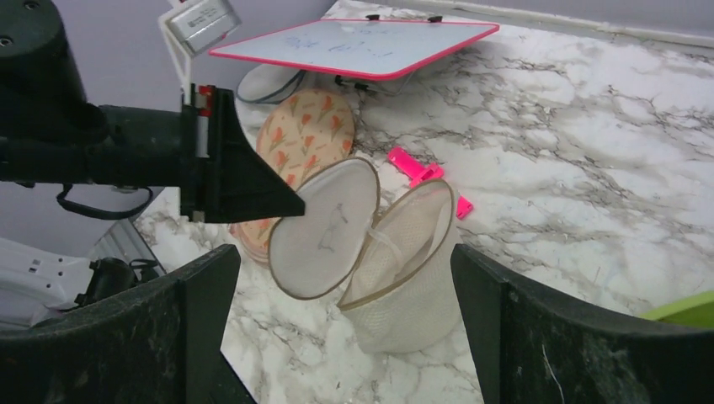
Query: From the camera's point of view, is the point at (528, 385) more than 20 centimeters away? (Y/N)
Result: N
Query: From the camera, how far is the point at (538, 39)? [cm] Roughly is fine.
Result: About 58 centimeters
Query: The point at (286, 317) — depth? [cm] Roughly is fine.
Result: About 52 centimeters
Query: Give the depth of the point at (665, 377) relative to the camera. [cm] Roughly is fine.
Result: About 5 centimeters
